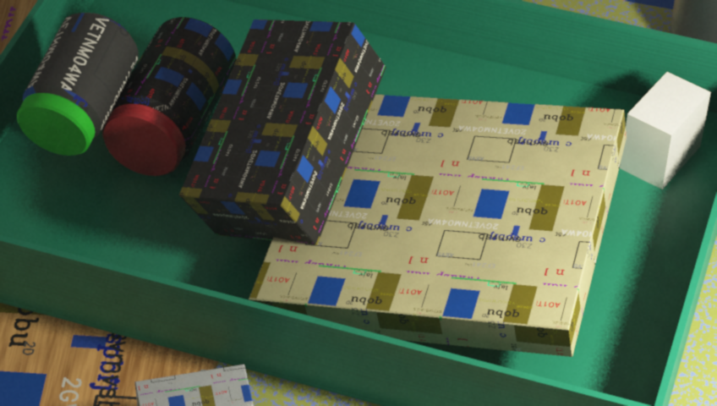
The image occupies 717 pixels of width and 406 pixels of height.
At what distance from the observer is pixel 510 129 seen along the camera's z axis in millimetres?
1586

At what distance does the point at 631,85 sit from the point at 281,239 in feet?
1.222

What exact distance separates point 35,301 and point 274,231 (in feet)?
0.638

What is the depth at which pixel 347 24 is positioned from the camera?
155.3 cm

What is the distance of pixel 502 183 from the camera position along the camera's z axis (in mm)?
1545

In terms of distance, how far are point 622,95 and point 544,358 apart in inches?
12.15

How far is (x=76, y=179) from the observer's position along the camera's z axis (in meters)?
1.651

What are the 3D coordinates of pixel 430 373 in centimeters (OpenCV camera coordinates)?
(5.3, 12.4, 144.8)

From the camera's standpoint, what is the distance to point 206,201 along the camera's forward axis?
1.526 meters

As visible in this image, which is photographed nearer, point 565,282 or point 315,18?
point 565,282

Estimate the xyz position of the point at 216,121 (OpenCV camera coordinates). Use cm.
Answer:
(-11.2, -6.4, 156.0)

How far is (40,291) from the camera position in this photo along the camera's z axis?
153.3 cm

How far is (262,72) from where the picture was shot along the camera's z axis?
5.137 feet

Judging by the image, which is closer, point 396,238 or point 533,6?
point 396,238

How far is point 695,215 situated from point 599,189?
0.142m

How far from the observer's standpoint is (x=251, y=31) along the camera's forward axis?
1.595 m
